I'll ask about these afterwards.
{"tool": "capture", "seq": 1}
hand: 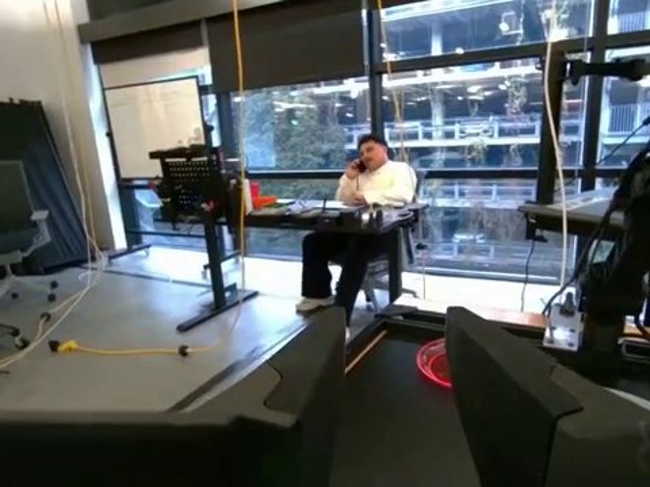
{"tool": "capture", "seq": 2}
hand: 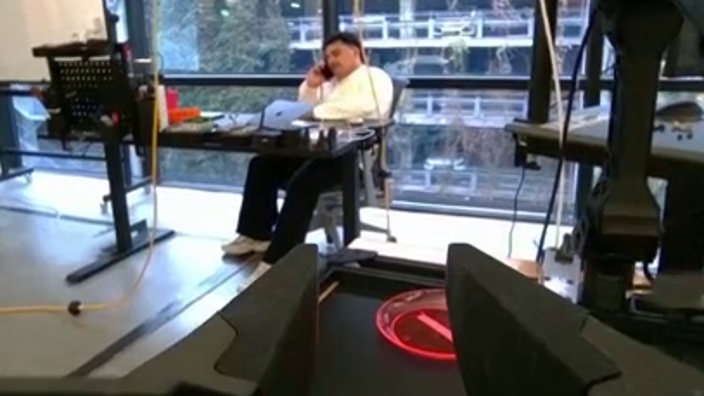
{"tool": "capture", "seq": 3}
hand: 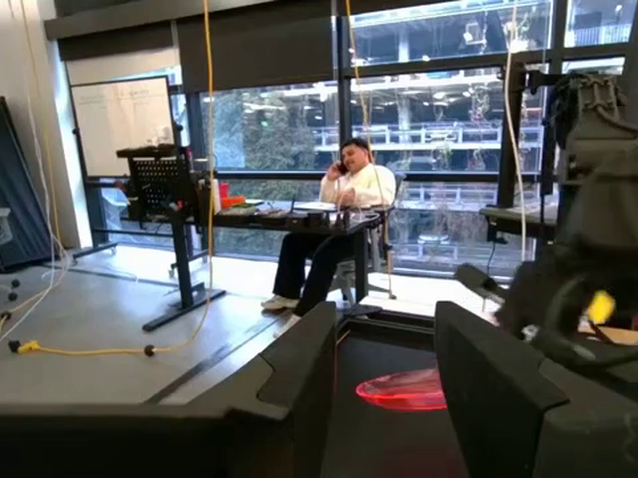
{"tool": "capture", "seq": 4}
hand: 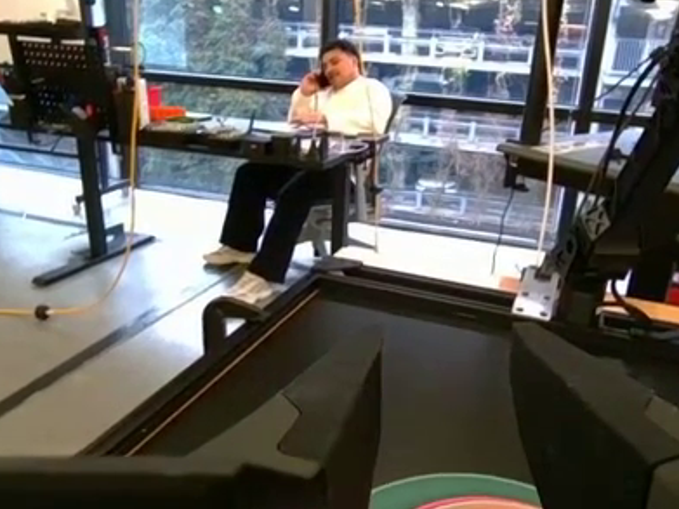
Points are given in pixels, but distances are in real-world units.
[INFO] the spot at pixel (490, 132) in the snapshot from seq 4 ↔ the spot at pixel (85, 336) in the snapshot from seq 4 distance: 2.40 metres
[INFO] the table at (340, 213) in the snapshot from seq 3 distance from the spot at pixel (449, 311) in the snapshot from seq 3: 2.22 metres
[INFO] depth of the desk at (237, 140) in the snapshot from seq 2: 2.29 metres
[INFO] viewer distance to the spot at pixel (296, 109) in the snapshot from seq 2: 2.49 metres
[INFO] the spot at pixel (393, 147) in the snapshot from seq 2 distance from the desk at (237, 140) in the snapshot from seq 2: 1.54 metres
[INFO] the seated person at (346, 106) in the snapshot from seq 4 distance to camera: 2.61 metres
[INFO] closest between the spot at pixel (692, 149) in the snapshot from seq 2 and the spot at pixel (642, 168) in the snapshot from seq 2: The spot at pixel (642, 168) in the snapshot from seq 2
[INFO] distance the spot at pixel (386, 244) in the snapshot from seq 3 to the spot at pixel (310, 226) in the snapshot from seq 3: 0.77 metres
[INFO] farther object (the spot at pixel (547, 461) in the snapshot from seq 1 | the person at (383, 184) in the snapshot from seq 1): The person at (383, 184) in the snapshot from seq 1
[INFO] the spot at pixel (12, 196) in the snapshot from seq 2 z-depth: 4.13 metres
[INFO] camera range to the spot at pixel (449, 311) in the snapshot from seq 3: 0.10 metres
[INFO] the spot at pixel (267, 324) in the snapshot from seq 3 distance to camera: 2.85 metres
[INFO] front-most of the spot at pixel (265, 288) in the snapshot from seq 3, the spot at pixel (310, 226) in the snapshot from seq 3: The spot at pixel (310, 226) in the snapshot from seq 3
